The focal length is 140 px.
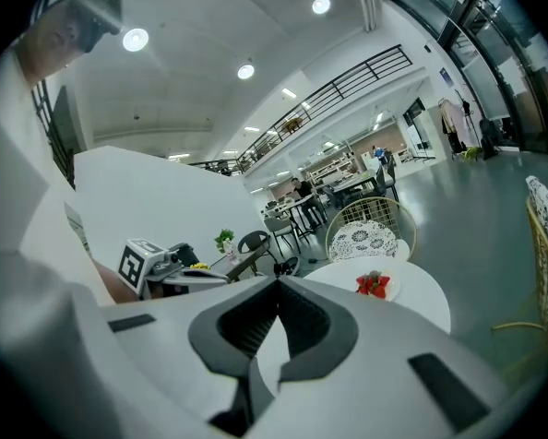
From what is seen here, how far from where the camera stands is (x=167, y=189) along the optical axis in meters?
2.528

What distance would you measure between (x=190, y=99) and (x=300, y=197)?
16.497 ft

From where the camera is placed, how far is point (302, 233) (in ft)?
9.745

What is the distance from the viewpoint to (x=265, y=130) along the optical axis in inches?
199.61

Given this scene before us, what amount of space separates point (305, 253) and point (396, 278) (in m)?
2.016

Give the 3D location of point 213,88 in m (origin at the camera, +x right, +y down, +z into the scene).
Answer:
(-2.101, -4.360, 3.348)

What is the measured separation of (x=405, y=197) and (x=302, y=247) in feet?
7.645

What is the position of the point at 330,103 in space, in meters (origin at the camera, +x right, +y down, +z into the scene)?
(1.745, -3.604, 3.318)

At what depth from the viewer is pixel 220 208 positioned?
11.203 feet

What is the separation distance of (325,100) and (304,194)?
10.673 ft

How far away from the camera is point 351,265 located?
45.3 centimetres

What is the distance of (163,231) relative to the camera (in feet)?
7.181

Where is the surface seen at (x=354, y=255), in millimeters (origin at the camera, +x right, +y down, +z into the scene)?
(474, 221, 739)

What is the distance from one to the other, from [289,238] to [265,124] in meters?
4.653

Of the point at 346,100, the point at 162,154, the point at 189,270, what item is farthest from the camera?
the point at 162,154

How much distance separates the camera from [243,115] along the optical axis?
14.900 feet

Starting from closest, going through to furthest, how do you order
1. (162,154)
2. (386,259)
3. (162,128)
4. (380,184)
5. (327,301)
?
(327,301) → (386,259) → (380,184) → (162,128) → (162,154)

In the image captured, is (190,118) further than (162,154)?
No

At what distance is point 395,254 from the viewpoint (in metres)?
0.562

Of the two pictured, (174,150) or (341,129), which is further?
(174,150)

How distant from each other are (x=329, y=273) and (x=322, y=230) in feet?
8.356

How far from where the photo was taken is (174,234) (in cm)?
232.2

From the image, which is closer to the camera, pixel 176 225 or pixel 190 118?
pixel 176 225
